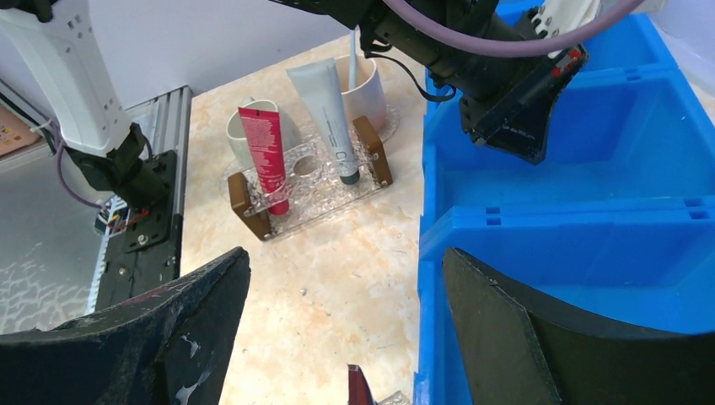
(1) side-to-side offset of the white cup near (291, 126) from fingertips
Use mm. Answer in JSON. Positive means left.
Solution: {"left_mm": 87}
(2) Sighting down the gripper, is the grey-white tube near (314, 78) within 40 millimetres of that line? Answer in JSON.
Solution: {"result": false}
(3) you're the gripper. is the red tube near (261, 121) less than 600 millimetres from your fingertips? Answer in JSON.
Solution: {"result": true}
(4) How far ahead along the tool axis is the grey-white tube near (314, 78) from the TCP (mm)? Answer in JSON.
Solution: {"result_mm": 248}
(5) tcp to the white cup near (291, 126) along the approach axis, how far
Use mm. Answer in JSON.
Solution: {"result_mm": 327}
